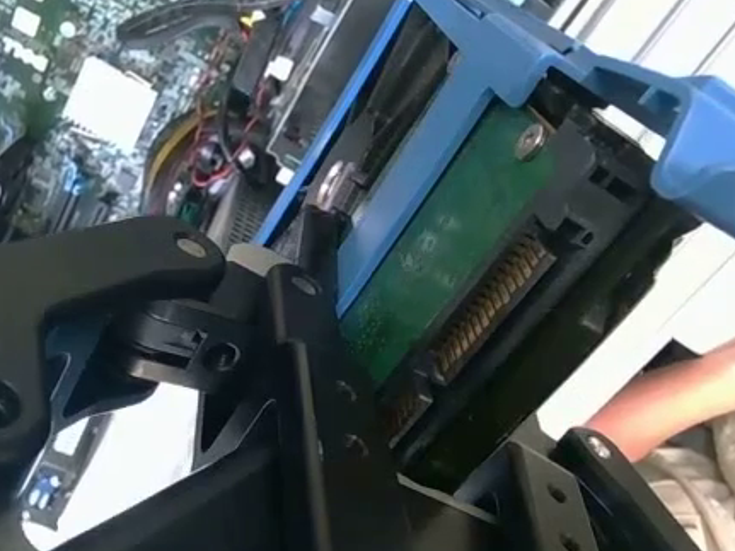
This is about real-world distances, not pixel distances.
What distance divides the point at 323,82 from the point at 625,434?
0.552 m

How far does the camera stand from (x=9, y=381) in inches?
2.66

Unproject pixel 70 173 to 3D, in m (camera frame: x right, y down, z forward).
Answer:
(-0.191, -0.066, 0.429)

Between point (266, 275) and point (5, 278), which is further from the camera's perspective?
point (266, 275)

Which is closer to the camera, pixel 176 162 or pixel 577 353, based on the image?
pixel 577 353

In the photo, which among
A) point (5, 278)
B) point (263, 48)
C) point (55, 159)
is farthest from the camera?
point (55, 159)

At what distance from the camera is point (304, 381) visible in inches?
3.46

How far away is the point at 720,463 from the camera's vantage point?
78.1cm

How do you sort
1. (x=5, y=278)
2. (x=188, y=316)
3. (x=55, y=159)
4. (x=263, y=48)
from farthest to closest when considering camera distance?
(x=55, y=159) → (x=263, y=48) → (x=188, y=316) → (x=5, y=278)

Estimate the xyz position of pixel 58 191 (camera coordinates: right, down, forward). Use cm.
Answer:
(-20.3, -5.5, 43.6)

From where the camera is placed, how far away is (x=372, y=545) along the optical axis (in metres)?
0.069

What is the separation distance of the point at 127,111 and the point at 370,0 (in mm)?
203

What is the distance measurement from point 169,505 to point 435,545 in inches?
1.39

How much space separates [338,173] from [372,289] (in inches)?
2.28

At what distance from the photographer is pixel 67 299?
0.083m

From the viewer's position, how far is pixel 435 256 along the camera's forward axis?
11.5cm

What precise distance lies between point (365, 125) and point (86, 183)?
0.313m

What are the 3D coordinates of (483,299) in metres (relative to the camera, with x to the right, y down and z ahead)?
(0.017, 0.004, 0.101)

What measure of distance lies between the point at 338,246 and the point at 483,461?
5.7cm

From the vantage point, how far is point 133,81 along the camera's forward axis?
402 mm

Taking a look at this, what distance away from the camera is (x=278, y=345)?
95mm

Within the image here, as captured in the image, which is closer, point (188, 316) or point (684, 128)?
point (684, 128)

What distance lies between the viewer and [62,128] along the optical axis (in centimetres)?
41.6
